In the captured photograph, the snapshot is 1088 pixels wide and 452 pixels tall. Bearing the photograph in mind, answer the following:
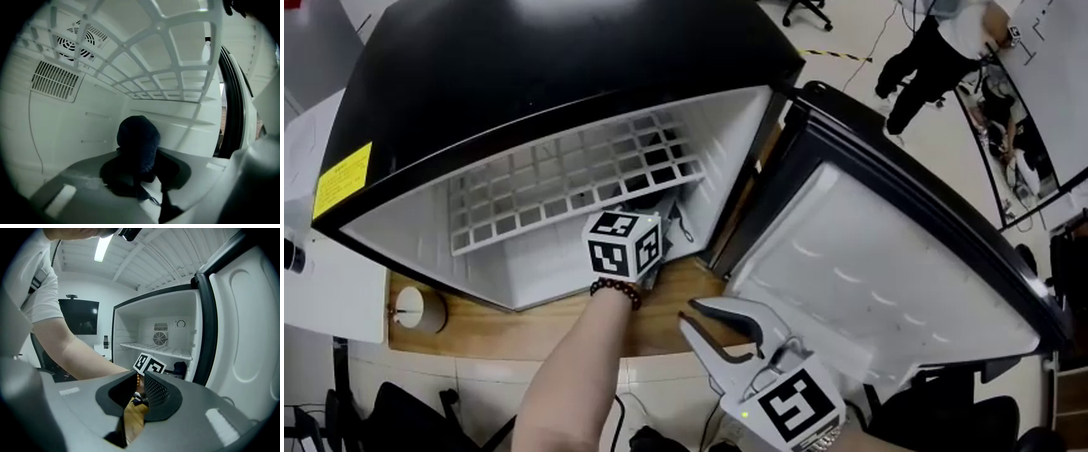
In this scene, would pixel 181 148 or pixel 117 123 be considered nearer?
pixel 181 148

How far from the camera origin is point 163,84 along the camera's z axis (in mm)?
129

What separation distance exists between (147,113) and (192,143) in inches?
3.73

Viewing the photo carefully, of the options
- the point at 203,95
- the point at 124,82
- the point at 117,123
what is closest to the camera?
the point at 203,95

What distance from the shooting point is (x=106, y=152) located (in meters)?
0.146

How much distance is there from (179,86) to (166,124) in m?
0.063

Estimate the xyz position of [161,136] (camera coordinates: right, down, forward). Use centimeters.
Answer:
(3.2, 3.8, 10.7)

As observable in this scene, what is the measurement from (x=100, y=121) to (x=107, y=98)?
0.053 metres

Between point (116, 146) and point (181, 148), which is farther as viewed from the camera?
point (116, 146)

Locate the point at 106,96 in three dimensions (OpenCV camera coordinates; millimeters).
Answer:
(-83, -39, 135)

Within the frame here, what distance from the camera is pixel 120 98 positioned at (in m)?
0.164

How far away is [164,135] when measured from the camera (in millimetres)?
105

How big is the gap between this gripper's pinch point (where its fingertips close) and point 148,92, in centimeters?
9.2

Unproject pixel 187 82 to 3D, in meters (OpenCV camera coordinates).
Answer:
(0.082, -0.058, 0.101)

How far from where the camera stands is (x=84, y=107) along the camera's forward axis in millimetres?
105

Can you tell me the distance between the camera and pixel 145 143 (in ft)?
0.274

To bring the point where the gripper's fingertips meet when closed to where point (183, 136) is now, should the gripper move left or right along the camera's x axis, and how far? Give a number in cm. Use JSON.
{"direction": "right", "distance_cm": 5.4}

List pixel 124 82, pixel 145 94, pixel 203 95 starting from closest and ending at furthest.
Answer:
pixel 203 95, pixel 124 82, pixel 145 94

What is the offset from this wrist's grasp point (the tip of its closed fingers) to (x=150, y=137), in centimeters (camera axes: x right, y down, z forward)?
(0.3, -2.1, -2.1)

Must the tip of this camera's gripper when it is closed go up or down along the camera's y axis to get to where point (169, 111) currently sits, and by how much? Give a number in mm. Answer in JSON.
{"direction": "up", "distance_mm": 58}

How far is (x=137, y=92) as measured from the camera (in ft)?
0.404

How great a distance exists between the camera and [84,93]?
10.1 centimetres

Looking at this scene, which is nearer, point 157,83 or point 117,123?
point 157,83

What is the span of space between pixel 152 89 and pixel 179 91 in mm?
40

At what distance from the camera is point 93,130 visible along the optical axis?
12.3 cm

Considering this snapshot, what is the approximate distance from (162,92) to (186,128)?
0.067 m

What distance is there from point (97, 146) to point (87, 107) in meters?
0.093
